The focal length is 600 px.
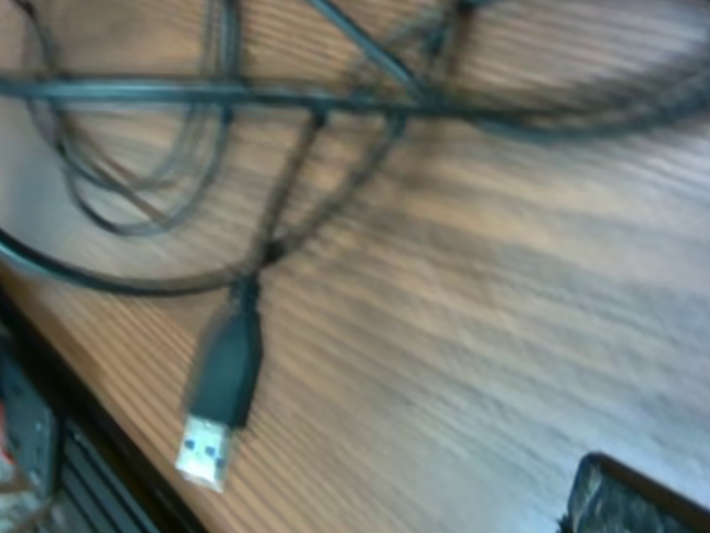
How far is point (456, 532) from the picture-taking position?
0.185m

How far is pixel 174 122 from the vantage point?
0.795 ft

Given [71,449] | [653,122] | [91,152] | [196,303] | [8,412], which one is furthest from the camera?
[8,412]

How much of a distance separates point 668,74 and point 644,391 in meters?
0.071

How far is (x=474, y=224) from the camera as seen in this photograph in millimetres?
166

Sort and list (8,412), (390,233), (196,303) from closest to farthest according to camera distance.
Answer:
(390,233) → (196,303) → (8,412)

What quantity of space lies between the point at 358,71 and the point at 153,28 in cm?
11.2

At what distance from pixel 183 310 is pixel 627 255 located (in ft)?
0.590

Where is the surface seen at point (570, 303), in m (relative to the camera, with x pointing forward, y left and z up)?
(0.154, -0.052, -0.009)

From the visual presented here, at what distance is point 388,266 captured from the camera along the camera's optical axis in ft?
0.611

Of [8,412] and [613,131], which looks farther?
[8,412]

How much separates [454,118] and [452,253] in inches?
1.45

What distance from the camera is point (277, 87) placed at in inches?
8.01

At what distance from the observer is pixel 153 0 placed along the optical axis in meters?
0.239

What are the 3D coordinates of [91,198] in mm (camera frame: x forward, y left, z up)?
(295, 136, 35)

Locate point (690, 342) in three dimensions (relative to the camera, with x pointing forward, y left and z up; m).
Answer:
(0.139, -0.072, -0.016)

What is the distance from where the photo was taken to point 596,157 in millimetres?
145

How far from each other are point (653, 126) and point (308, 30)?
0.348ft

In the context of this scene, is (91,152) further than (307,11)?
Yes

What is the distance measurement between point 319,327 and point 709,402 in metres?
0.112

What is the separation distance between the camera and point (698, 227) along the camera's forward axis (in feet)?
0.443

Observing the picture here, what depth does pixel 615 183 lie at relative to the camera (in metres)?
0.144

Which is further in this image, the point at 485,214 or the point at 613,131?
the point at 485,214
